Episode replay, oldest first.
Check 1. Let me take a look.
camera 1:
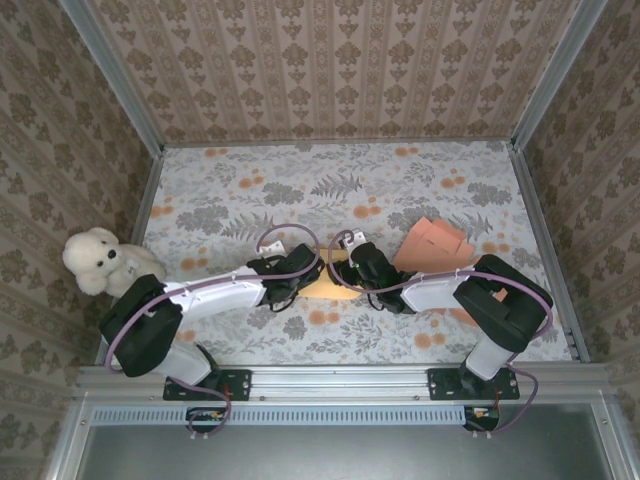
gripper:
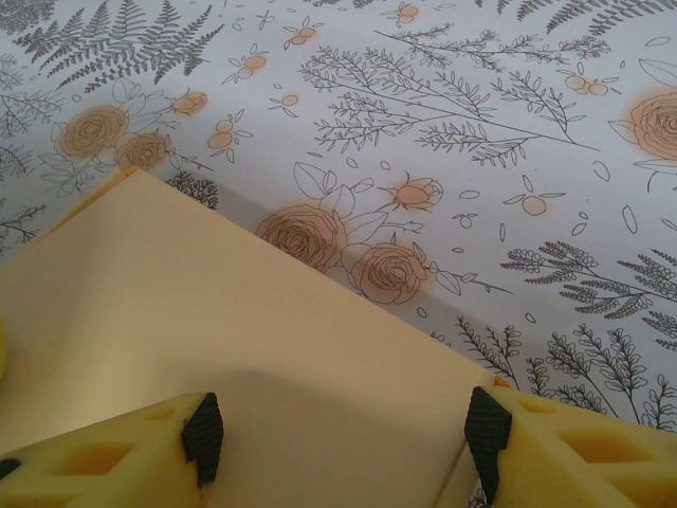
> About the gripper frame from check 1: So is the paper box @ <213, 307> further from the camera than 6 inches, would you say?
Nope
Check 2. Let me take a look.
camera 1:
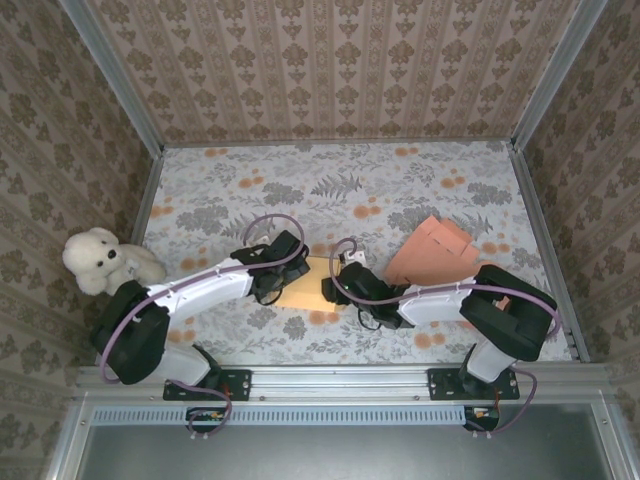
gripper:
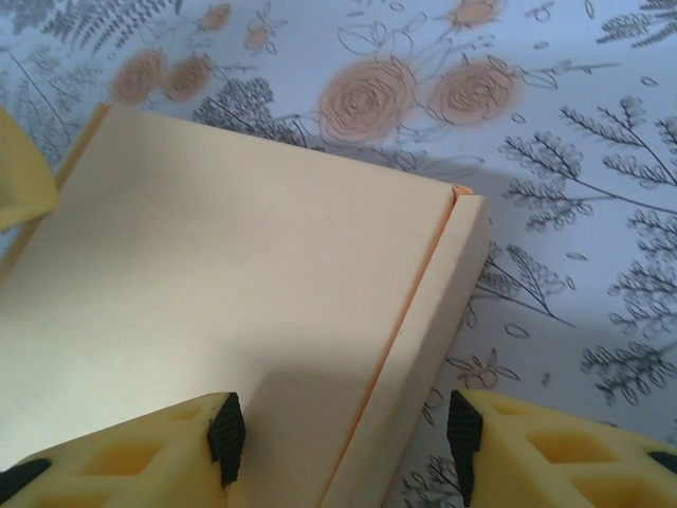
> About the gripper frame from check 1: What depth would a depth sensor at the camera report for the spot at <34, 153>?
Roughly 8.9 inches
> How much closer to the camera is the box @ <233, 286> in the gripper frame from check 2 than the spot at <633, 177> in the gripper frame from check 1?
2.3 inches
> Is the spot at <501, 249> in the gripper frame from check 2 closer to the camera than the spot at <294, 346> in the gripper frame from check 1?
Nope
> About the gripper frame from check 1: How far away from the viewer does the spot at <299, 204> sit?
Roughly 7.2 inches
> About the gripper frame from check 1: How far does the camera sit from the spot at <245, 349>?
Roughly 4.1 inches
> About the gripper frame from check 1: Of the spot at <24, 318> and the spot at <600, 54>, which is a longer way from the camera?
The spot at <600, 54>
